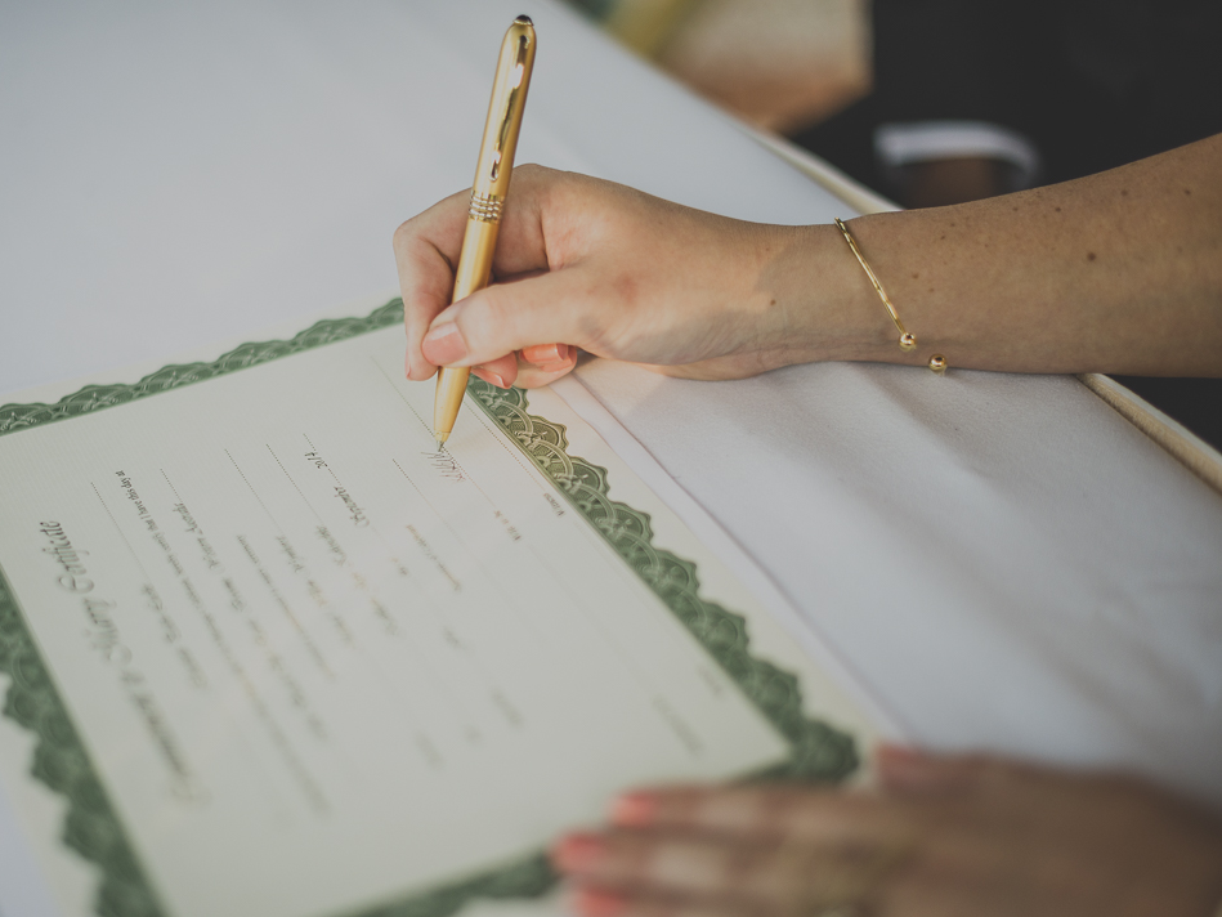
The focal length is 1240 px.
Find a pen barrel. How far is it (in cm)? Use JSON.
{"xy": [489, 200], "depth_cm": 37.0}
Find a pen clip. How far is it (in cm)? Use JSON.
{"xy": [510, 104], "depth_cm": 35.5}
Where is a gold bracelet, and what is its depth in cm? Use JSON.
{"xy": [887, 304], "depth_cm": 38.8}
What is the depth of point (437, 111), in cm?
49.9
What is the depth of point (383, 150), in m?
0.482
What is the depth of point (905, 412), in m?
0.375
